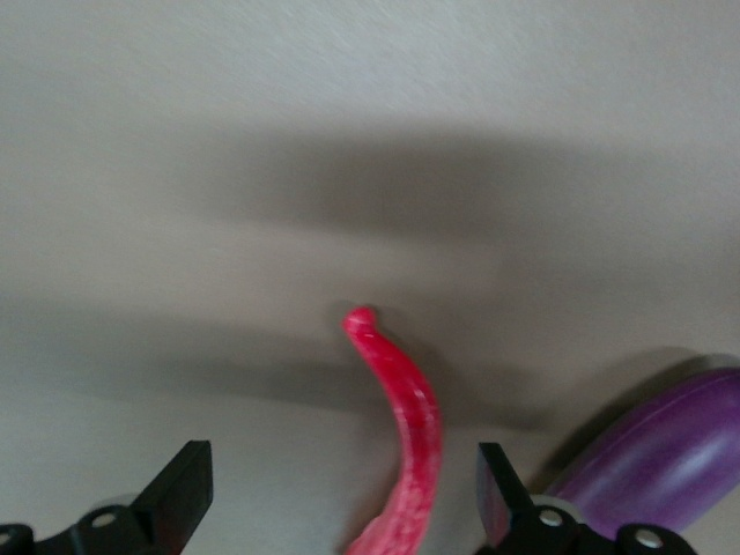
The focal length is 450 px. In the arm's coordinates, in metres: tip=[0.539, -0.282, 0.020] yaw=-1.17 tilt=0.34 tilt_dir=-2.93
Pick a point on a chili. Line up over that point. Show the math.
Chili: at (404, 429)
Where the gripper would land: (353, 401)
Offset right in the picture ≈ 0.021 m
Offset up in the picture ≈ -0.004 m
Picture right, in the arm's axes = (cos(yaw), sin(yaw)) = (cos(-1.17), sin(-1.17)) = (0.390, -0.921)
Picture up, in the arm's axes = (-sin(yaw), cos(yaw)) = (0.921, 0.390)
Move = offset right × picture right + offset up × picture up = 0.021 × (0.390, -0.921) + (-0.004) × (0.921, 0.390) = (0.005, -0.021) m
New position = tip + move = (0.539, -0.282) + (0.005, -0.021) = (0.544, -0.303) m
Distance to move = √(0.005² + (-0.021)²) = 0.022 m
Lined up to begin with (within 0.02 m)? 0.022 ≥ 0.02, so no
